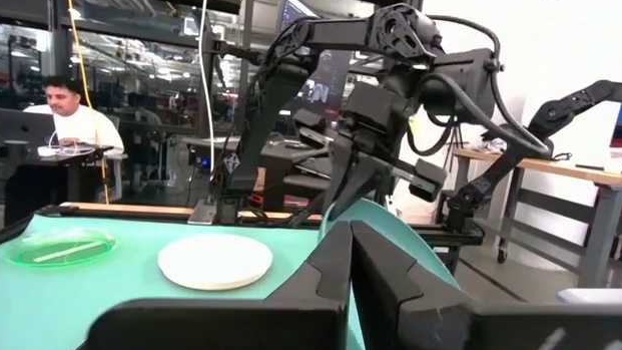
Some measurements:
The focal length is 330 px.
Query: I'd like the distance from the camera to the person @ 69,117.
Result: ~2.08 m
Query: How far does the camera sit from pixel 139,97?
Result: ~3.23 m
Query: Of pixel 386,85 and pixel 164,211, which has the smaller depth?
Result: pixel 386,85
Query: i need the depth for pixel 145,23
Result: ~3.14 m
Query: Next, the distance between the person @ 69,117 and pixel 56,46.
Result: ~1.25 m
